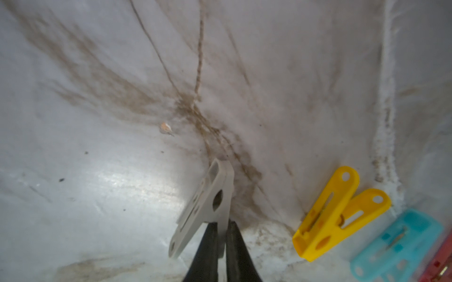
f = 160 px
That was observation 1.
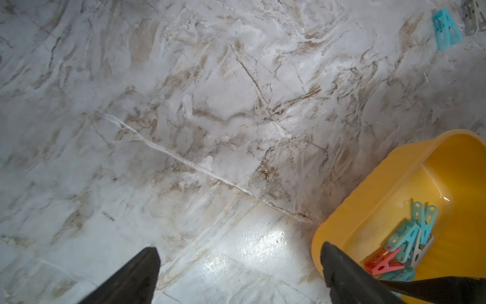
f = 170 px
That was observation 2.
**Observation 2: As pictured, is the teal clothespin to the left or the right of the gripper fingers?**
right

